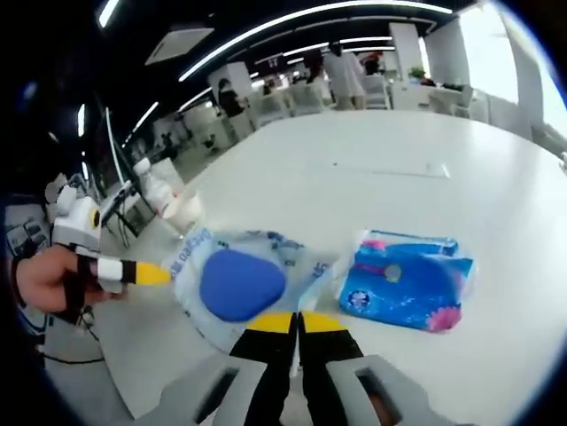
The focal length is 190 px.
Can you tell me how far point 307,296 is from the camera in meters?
0.13

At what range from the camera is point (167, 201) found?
292mm

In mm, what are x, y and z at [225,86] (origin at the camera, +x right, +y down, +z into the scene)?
(-1223, -2492, 2638)

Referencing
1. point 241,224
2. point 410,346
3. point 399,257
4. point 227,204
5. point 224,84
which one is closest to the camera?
point 410,346

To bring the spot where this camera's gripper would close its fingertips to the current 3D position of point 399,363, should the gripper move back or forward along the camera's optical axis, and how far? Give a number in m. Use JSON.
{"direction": "back", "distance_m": 0.021}

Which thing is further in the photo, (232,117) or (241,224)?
(232,117)

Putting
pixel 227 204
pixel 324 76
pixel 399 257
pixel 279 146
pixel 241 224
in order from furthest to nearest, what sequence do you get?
pixel 324 76 > pixel 279 146 > pixel 227 204 > pixel 241 224 > pixel 399 257

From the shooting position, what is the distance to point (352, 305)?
16.2 centimetres

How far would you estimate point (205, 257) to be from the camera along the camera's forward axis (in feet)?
0.72

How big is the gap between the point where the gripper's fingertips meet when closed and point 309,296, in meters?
0.003

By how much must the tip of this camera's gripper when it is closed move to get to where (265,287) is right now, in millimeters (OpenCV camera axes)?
(-34, 1, 26)

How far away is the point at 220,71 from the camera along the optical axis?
106.59 inches

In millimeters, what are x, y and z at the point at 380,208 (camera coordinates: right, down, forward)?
(128, -20, 250)

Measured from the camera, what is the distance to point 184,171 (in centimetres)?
324.7

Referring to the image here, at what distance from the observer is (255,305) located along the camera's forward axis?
14.4 centimetres

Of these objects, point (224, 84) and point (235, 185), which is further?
point (224, 84)

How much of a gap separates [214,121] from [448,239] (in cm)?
406.4

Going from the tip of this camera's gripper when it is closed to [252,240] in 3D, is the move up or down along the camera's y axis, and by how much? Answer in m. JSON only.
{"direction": "up", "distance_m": 0.035}

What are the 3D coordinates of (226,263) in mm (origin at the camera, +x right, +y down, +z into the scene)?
(-72, 45, 195)

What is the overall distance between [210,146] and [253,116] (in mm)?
1694

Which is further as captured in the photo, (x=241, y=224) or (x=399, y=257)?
(x=241, y=224)

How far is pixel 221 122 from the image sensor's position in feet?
10.40

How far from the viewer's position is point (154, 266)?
17.2 cm

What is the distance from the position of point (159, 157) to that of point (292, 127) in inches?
174.31

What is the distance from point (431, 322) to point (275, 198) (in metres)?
0.30

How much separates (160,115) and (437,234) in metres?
5.00

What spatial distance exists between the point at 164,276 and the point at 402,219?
310 millimetres
